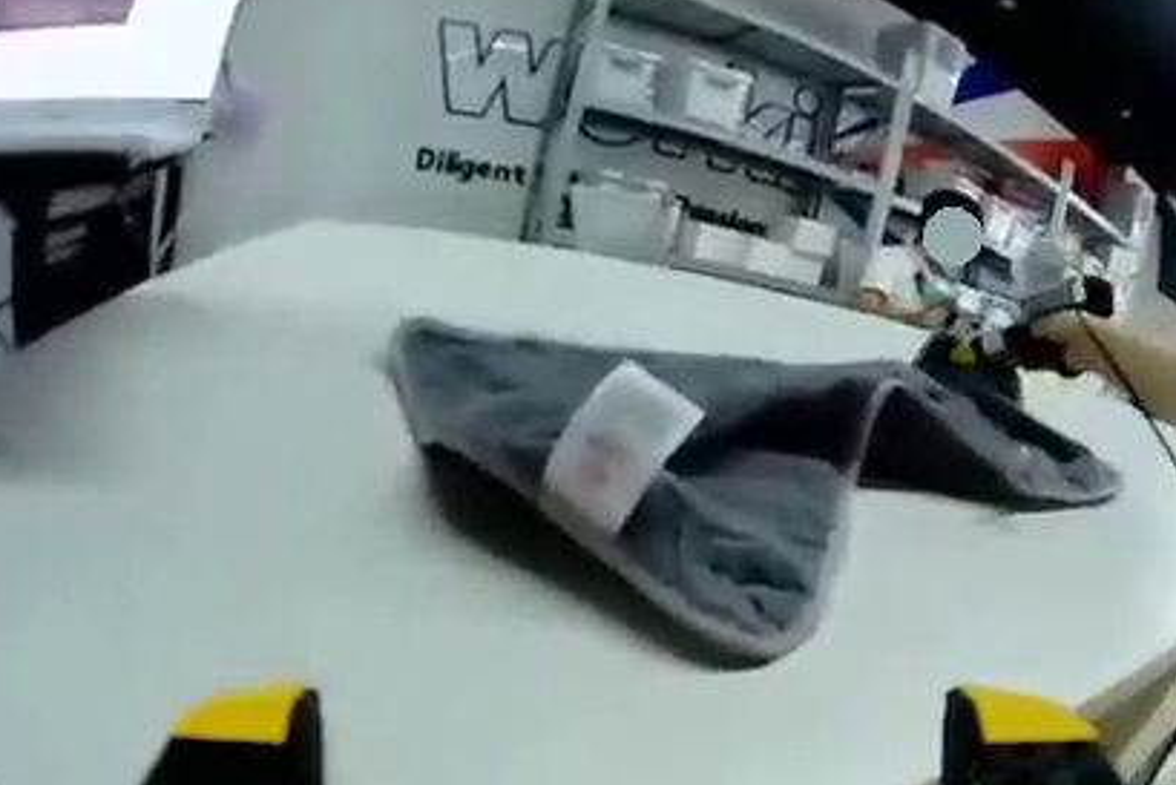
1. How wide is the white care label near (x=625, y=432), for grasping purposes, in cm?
About 2.8cm
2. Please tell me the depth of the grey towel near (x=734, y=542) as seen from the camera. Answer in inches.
About 7.6in
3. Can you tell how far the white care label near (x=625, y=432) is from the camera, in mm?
About 172mm
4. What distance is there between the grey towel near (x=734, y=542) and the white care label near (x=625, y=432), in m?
About 0.053m
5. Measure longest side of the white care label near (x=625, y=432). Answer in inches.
About 1.7in
